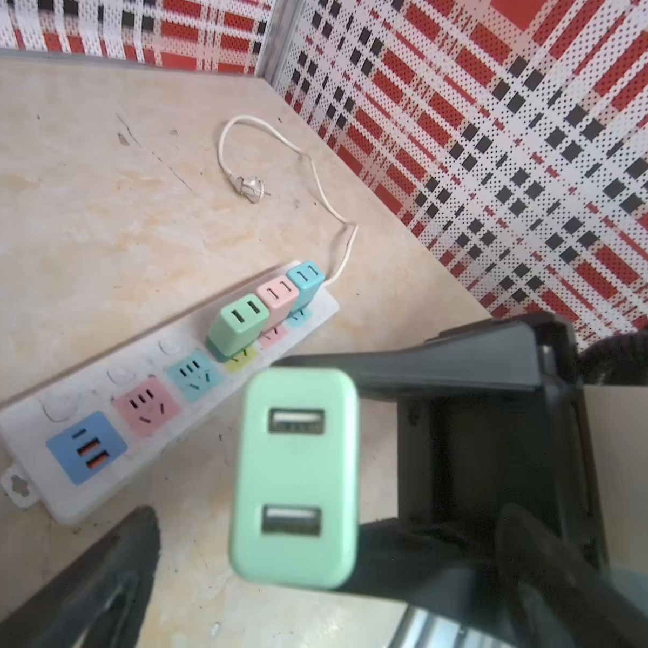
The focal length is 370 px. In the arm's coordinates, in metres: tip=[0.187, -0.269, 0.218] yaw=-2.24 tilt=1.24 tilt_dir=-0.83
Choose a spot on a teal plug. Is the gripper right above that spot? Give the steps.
Teal plug: pixel (295, 500)
Where the gripper would land: (188, 619)
Error right in the image: about -0.016 m (measured in the arm's xy plane; from this camera angle, the point appears right of the landing spot)
Error up in the image: about -0.001 m
Image right, in the arm's axes = (cos(yaw), sin(yaw)) = (cos(-2.24), sin(-2.24)) = (-0.620, -0.784)
Image up, in the arm's axes = (-sin(yaw), cos(yaw)) = (0.784, -0.620)
Move = error right * image right + error up * image up = -0.016 * (-0.620, -0.784) + (-0.001) * (0.784, -0.620) = (0.009, 0.013) m
New position = tip + move = (0.187, -0.269) + (0.009, 0.013) = (0.196, -0.256) m
Length of the move = sqrt(0.009^2 + 0.013^2) = 0.016 m
Lined up (within 0.02 m)? 0.016 < 0.02, so yes
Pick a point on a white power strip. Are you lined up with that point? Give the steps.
White power strip: pixel (154, 385)
Where the gripper would land: (188, 619)
Error right in the image: about -0.061 m
Error up in the image: about 0.128 m
Image right, in the arm's axes = (cos(yaw), sin(yaw)) = (cos(-2.24), sin(-2.24)) = (-0.620, -0.784)
Image up, in the arm's axes = (-sin(yaw), cos(yaw)) = (0.784, -0.620)
Move = error right * image right + error up * image up = -0.061 * (-0.620, -0.784) + 0.128 * (0.784, -0.620) = (0.138, -0.032) m
New position = tip + move = (0.187, -0.269) + (0.138, -0.032) = (0.325, -0.301) m
Length of the move = sqrt(0.138^2 + (-0.032)^2) = 0.142 m
Lined up (within 0.02 m)? 0.142 >= 0.02, so no
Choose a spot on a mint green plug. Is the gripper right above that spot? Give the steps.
Mint green plug: pixel (241, 320)
Where the gripper would land: (188, 619)
Error right in the image: about -0.011 m (measured in the arm's xy plane; from this camera angle, the point appears right of the landing spot)
Error up in the image: about 0.172 m
Image right, in the arm's axes = (cos(yaw), sin(yaw)) = (cos(-2.24), sin(-2.24)) = (-0.620, -0.784)
Image up, in the arm's axes = (-sin(yaw), cos(yaw)) = (0.784, -0.620)
Move = error right * image right + error up * image up = -0.011 * (-0.620, -0.784) + 0.172 * (0.784, -0.620) = (0.142, -0.098) m
New position = tip + move = (0.187, -0.269) + (0.142, -0.098) = (0.329, -0.367) m
Length of the move = sqrt(0.142^2 + (-0.098)^2) = 0.173 m
Lined up (within 0.02 m)? 0.173 >= 0.02, so no
